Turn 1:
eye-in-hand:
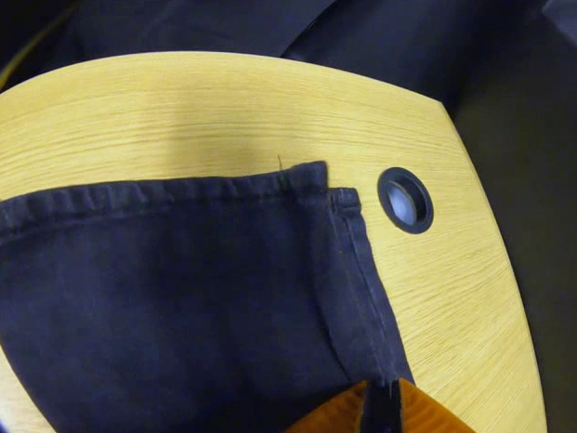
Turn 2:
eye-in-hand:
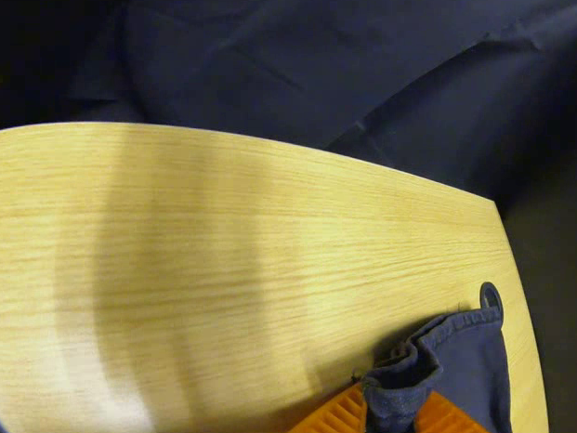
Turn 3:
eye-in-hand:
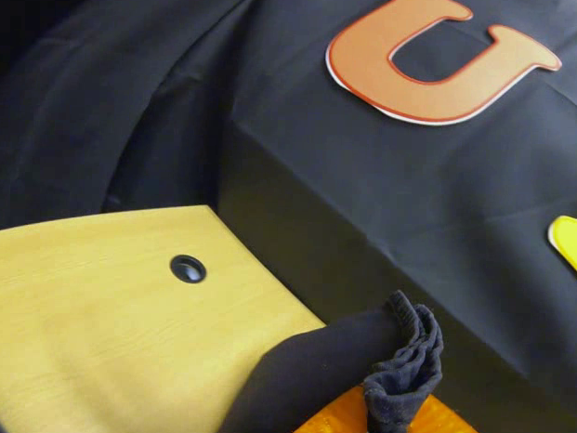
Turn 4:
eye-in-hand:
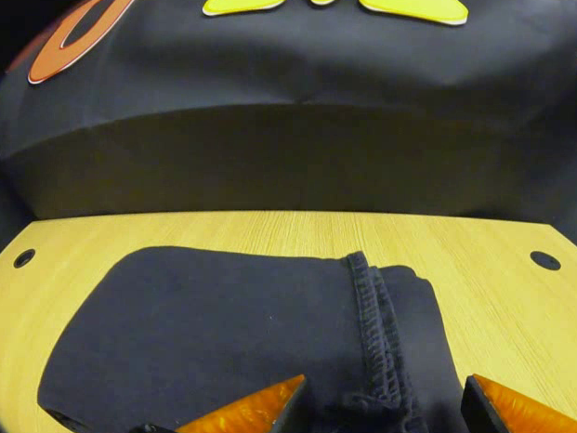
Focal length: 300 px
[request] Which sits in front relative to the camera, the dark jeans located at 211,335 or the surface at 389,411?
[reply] the surface at 389,411
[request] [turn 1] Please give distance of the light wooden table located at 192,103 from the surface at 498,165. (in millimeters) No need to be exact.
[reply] 300 millimetres
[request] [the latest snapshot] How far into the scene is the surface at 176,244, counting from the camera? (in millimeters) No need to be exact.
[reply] 343 millimetres
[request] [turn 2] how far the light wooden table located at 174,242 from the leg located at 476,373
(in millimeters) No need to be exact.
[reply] 200 millimetres
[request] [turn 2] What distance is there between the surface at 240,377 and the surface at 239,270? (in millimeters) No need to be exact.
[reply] 49 millimetres
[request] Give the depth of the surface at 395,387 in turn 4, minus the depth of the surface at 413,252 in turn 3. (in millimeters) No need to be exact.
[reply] -219 millimetres
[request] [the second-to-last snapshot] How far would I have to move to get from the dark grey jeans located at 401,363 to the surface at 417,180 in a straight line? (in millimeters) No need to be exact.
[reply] 290 millimetres
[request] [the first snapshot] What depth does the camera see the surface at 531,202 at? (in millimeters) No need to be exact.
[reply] 230 millimetres
